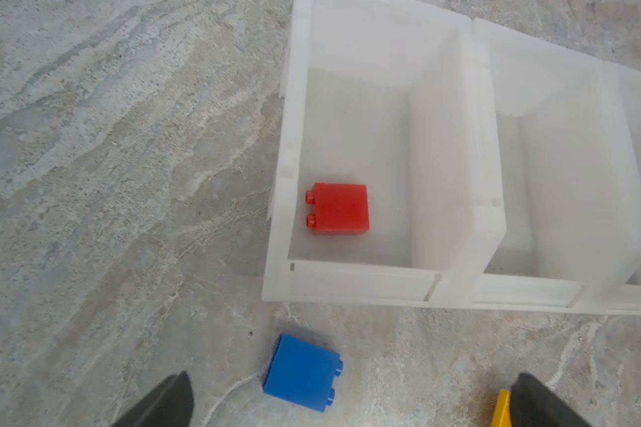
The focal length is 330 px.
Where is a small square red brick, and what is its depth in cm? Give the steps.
Location: (337, 208)
Opposite edges: (311, 208), (368, 209)
Span in pixels = sqrt((368 - 311)^2 + (209 - 208)^2) = 57 px
Actual span: about 3.9 cm
Depth = focal length * actual span / span in pixels = 330 * 3.9 / 57 = 22.6 cm
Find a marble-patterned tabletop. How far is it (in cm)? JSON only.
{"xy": [62, 128], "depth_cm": 20.6}
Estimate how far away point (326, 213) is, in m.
0.224
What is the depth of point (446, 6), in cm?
33.8
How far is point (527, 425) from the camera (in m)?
0.086
